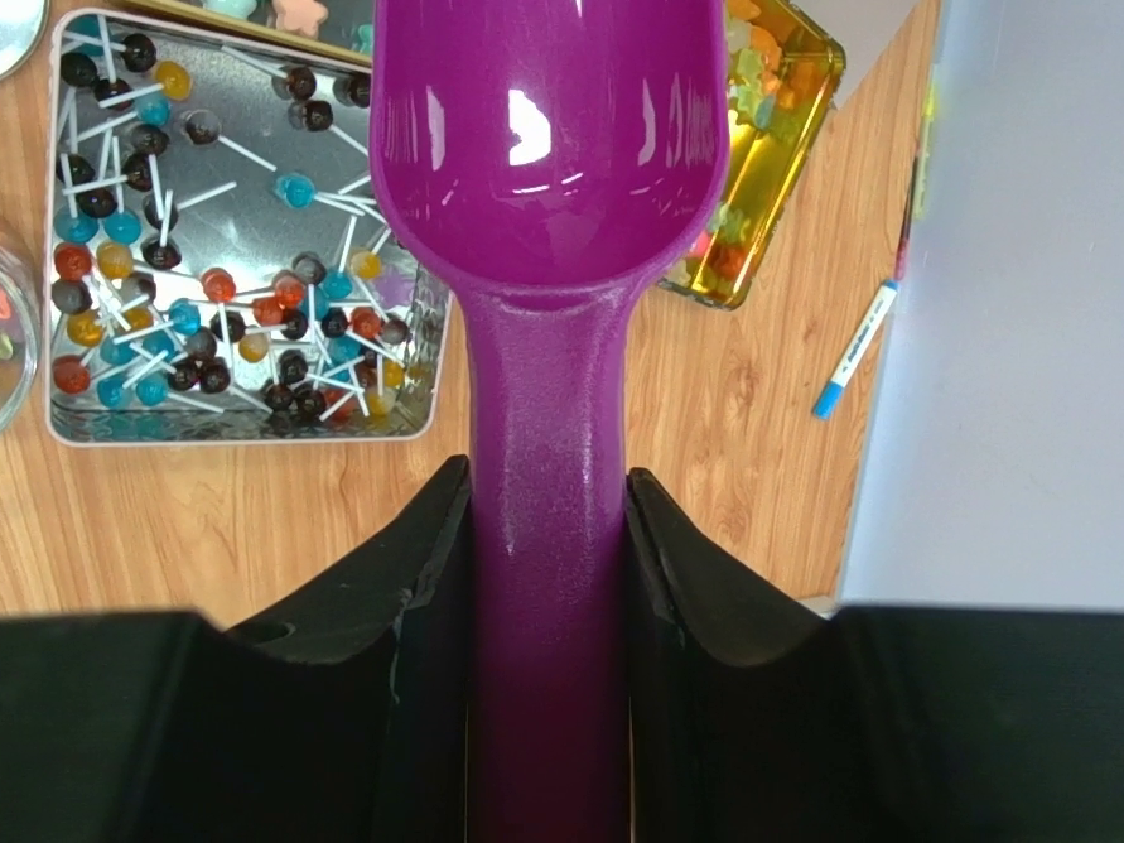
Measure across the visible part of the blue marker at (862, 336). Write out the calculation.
Physical size ≈ 12.2 cm
Endpoints: (819, 416), (893, 282)
Size in the image = √((893 − 819)² + (416 − 282)²) = 153 px
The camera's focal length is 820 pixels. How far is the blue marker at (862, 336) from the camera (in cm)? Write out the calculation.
Depth = focal length × physical size / size in the image = 820 × 12.2 / 153 = 65.4 cm
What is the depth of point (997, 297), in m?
0.62
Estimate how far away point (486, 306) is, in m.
0.12
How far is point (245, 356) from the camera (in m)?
0.40
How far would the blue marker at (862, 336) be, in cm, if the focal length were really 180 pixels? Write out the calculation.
Depth = focal length × physical size / size in the image = 180 × 12.2 / 153 = 14.4 cm
